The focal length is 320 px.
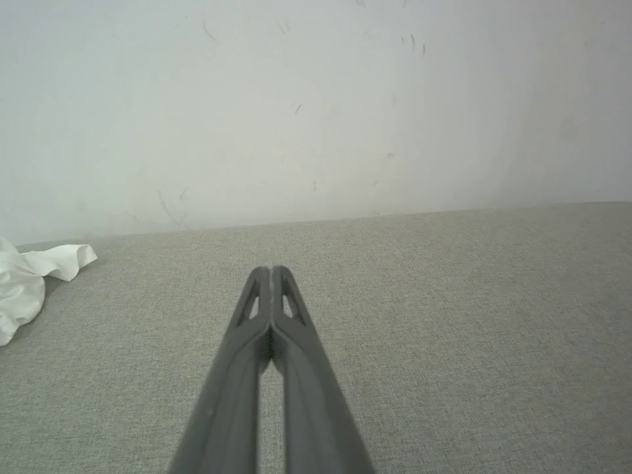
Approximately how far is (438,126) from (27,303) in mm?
580

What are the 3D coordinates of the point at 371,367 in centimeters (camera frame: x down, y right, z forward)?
(9.5, 4.0, 24.5)

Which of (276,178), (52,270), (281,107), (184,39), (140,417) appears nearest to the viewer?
(140,417)

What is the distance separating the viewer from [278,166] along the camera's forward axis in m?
0.532

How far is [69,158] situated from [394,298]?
0.514m

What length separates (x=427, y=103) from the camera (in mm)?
509

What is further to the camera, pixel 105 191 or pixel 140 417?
pixel 105 191

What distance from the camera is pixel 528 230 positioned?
430mm

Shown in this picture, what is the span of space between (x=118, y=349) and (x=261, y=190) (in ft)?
1.160

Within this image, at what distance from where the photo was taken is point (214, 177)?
1.720ft

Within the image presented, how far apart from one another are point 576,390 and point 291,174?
16.93 inches

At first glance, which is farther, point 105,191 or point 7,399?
point 105,191

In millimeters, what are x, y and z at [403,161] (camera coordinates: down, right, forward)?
(-126, 145, 561)

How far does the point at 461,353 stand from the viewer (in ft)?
0.846

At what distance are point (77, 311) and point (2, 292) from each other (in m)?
0.068

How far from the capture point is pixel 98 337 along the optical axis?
0.851 feet

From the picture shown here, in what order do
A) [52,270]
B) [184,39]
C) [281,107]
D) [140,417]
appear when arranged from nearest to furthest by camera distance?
[140,417] → [52,270] → [184,39] → [281,107]

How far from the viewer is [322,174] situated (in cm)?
55.2

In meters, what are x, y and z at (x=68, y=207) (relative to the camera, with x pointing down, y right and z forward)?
(-0.049, -0.422, 0.511)

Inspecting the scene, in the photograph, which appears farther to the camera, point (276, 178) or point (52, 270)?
point (276, 178)

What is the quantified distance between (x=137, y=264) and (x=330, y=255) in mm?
219

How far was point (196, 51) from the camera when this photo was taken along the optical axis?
0.416 metres

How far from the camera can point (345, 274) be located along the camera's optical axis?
336 mm
